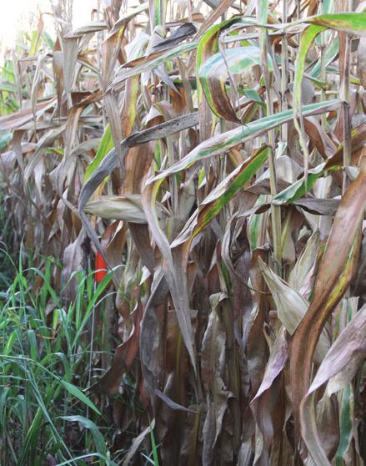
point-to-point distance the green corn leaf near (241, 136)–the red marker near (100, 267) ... 4.1 feet.
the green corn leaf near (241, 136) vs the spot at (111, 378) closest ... The green corn leaf near (241, 136).
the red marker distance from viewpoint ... 11.3 feet.
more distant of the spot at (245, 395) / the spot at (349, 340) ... The spot at (245, 395).
